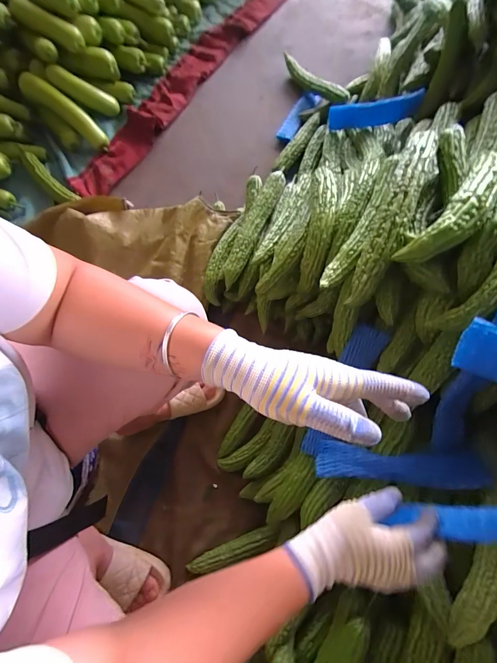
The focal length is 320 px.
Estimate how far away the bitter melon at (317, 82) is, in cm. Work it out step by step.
Endpoints: (284, 60), (349, 99)
Physical size: about 24.4 cm
Size in the image = sqrt((349 - 284)^2 + (99 - 60)^2) = 76 px
Distance = focal length * physical size / size in the image = 320 * 24.4 / 76 = 102.7 cm
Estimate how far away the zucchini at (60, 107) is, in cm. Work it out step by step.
Endpoints: (19, 76), (109, 144)
Physical size: about 33.5 cm
Size in the image = sqrt((109 - 19)^2 + (144 - 76)^2) = 113 px
Distance = focal length * physical size / size in the image = 320 * 33.5 / 113 = 94.9 cm
